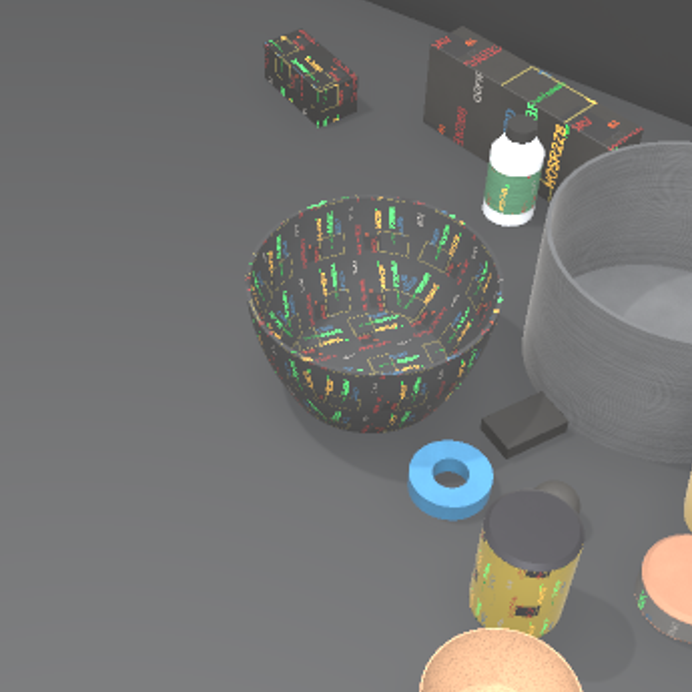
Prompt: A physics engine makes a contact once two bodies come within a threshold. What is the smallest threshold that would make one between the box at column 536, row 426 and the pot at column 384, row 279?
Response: About 3.4 centimetres.

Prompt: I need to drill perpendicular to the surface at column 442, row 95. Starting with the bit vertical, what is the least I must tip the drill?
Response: About 90 degrees.

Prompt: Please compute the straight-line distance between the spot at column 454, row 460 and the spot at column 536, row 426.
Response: About 8.4 centimetres.

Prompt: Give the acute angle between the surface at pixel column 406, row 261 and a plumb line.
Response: About 18 degrees.

